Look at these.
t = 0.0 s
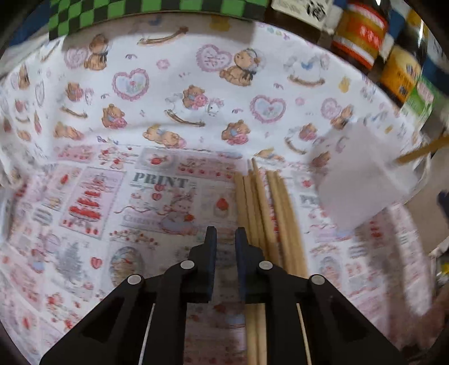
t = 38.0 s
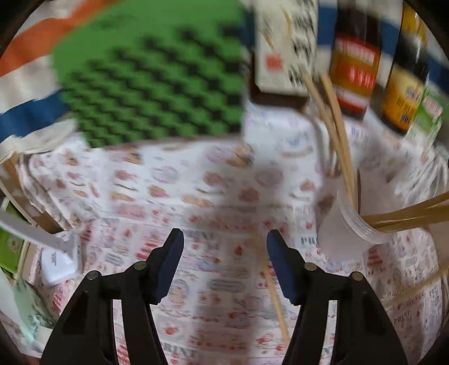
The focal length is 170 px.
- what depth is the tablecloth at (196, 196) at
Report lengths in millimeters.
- 259 mm
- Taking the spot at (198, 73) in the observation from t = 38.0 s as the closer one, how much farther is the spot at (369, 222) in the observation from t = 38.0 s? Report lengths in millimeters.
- 33 mm
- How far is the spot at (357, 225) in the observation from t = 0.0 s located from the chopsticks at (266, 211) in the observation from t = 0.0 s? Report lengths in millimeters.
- 123 mm
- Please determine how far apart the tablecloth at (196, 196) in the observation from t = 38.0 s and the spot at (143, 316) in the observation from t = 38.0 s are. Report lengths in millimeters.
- 217 mm
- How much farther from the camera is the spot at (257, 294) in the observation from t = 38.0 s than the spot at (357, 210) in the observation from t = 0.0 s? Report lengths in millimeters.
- 39 mm
